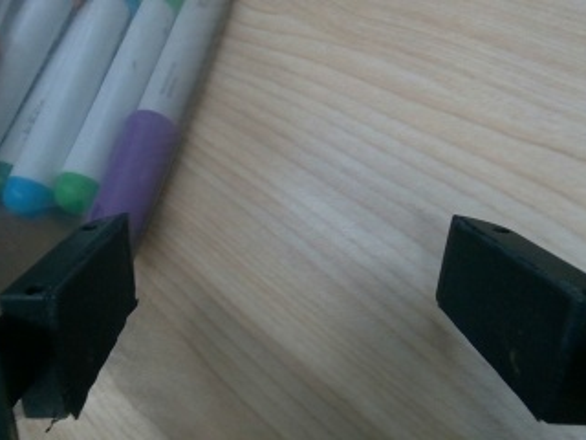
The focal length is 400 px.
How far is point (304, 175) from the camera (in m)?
0.13
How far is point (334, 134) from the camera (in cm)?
13.9
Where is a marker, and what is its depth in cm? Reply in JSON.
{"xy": [129, 72], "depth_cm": 14.3}
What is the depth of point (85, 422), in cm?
11.0
